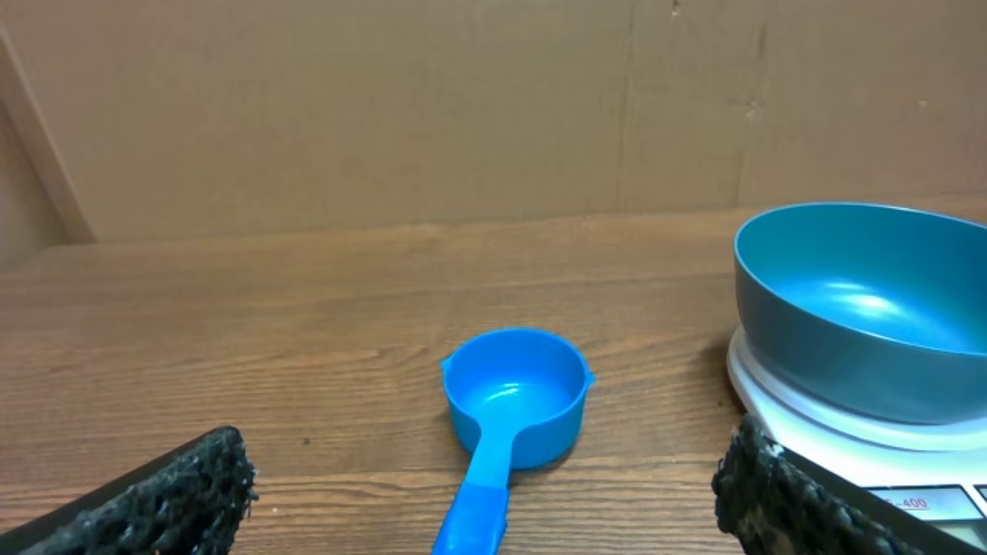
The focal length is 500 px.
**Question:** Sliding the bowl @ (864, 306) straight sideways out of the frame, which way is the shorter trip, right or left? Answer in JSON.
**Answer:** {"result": "right"}

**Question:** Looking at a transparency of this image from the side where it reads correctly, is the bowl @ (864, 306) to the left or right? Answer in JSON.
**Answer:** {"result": "right"}

